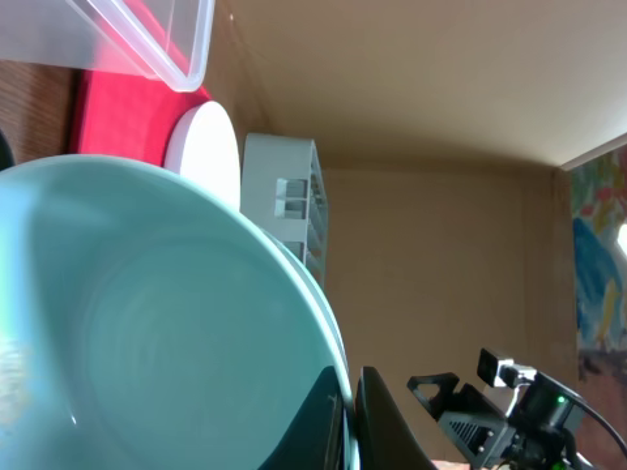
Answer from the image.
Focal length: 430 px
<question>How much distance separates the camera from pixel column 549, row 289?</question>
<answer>approximately 1031 mm</answer>
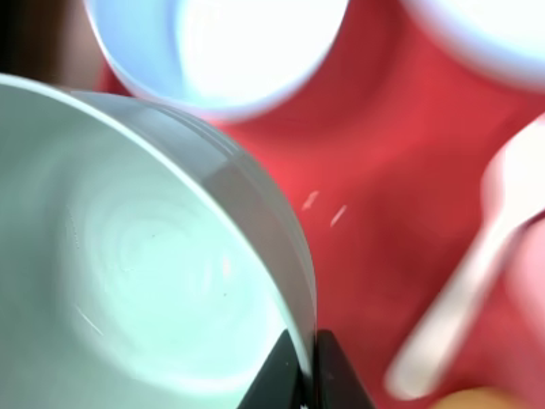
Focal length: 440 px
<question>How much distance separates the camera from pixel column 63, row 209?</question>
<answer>approximately 132 mm</answer>
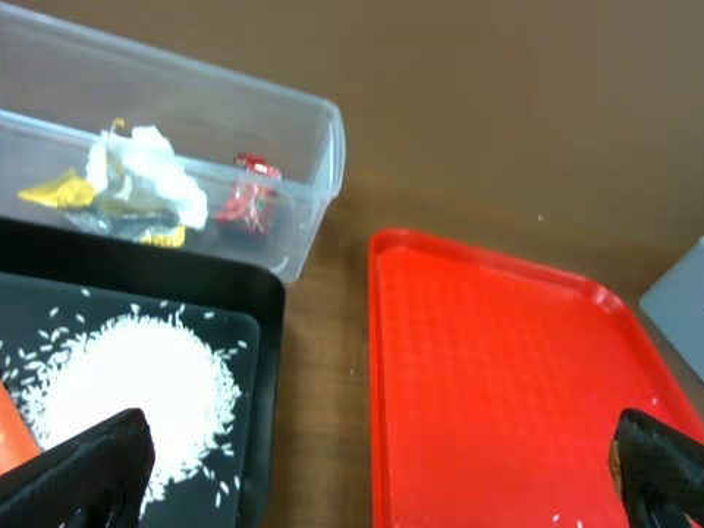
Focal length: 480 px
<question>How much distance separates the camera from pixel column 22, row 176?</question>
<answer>approximately 322 mm</answer>
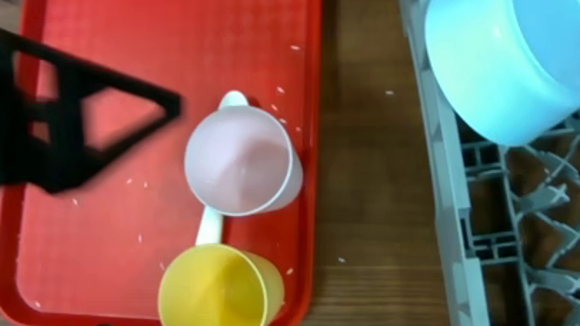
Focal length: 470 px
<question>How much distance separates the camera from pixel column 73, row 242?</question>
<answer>approximately 438 mm</answer>
